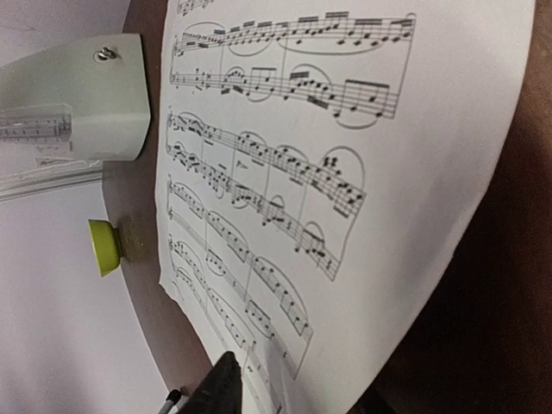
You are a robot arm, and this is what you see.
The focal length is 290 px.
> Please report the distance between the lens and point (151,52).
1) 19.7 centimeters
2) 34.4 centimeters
1
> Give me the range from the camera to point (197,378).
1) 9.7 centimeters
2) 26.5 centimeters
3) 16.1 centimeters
2
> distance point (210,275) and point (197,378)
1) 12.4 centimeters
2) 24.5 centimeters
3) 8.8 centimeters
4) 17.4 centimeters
4
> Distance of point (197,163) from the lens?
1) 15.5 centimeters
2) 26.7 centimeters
1
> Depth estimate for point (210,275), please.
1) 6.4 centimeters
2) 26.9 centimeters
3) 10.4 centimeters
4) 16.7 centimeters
4
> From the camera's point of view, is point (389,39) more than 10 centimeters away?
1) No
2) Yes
1
